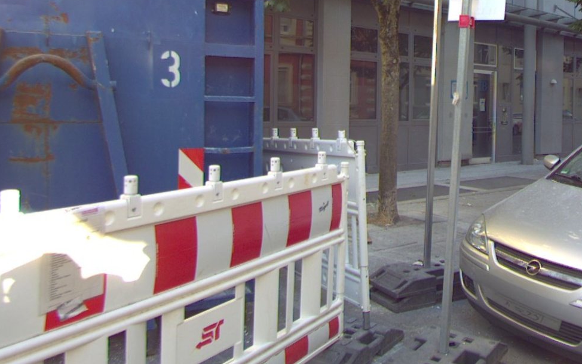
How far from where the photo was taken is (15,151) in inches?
133

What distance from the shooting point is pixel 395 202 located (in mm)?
8499

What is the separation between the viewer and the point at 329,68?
1125 centimetres

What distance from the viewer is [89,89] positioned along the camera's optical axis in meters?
3.43

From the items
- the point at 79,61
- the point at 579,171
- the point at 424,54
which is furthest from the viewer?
the point at 424,54

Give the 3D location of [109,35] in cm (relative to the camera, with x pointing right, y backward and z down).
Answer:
(-100, -345, -79)

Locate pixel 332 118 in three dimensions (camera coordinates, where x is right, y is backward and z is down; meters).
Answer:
(0.81, -11.43, -1.17)

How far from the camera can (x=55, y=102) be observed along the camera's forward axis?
3.39m

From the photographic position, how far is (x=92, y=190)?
352 centimetres

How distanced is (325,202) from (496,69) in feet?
36.2

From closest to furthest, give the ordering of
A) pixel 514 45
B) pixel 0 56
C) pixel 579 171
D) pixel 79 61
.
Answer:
1. pixel 0 56
2. pixel 79 61
3. pixel 579 171
4. pixel 514 45

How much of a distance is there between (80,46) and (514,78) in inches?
622

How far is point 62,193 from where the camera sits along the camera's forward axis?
3.48 m

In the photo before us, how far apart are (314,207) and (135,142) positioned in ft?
15.6

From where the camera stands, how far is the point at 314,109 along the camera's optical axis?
11335mm

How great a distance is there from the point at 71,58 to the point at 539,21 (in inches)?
488

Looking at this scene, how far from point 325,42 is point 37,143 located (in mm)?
8327

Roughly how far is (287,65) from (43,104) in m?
15.5

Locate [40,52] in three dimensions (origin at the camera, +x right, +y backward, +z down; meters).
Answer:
(-1.29, -3.32, -0.66)

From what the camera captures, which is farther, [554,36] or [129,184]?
[554,36]

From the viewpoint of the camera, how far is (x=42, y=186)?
3.44m

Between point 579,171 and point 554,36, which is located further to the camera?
point 554,36

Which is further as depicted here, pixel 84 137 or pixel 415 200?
pixel 415 200
